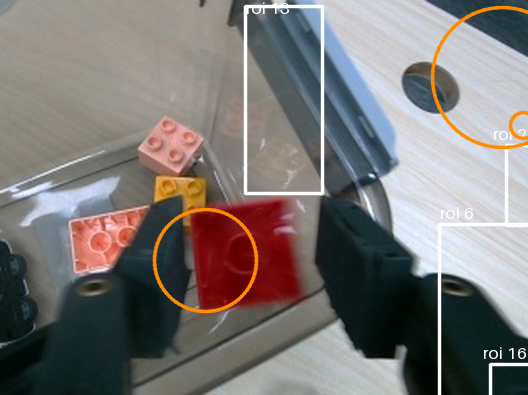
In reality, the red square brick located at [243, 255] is three centimetres wide.
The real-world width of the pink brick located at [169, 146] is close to three centimetres.
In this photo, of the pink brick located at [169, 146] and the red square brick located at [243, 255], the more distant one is the pink brick.
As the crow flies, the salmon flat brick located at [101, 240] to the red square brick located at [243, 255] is fourteen centimetres.
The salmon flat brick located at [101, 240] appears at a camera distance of twenty-one centimetres.
